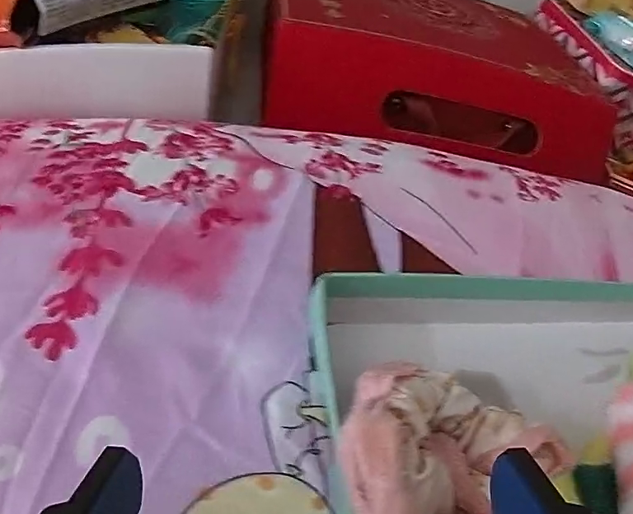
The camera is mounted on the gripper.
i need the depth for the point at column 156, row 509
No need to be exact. 0.15 m
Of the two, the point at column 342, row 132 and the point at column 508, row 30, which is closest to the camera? the point at column 342, row 132
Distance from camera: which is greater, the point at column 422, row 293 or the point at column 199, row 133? the point at column 199, row 133
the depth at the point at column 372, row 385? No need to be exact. 0.16 m
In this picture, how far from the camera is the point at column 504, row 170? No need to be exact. 0.35 m
